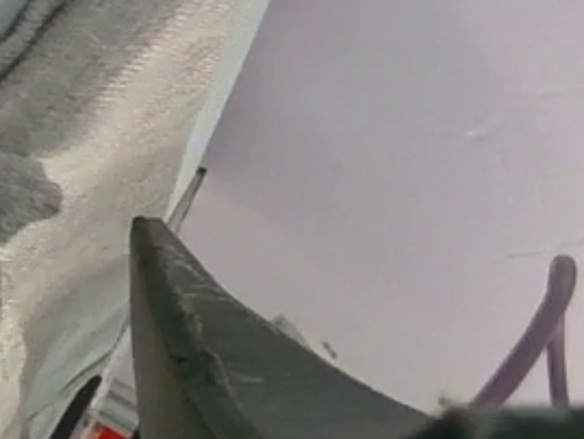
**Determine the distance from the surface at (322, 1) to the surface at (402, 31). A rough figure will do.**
approx 6 cm

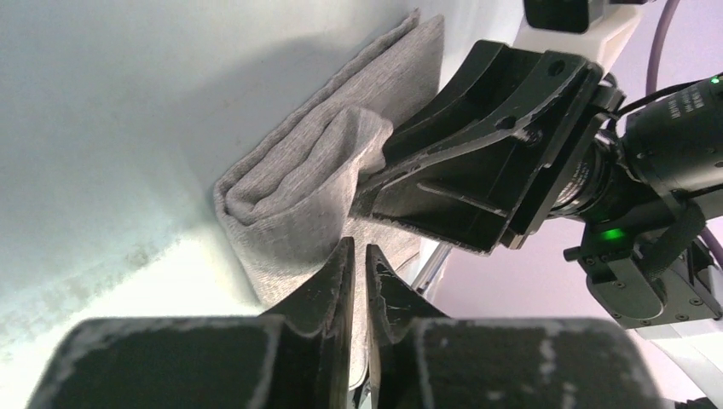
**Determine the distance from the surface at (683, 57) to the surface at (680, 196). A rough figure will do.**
approx 38 cm

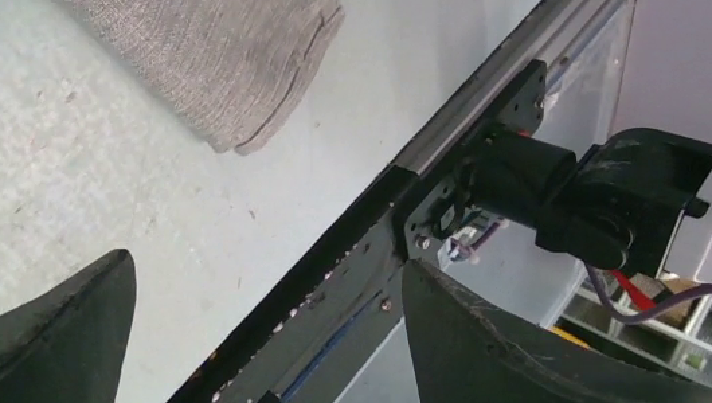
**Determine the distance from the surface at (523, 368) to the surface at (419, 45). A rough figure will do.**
approx 30 cm

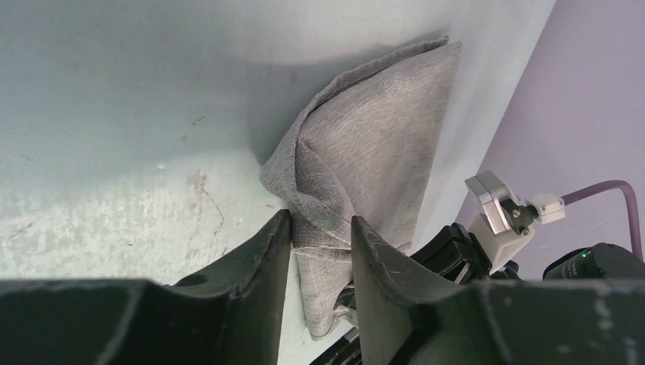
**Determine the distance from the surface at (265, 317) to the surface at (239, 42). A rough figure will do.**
approx 11 cm

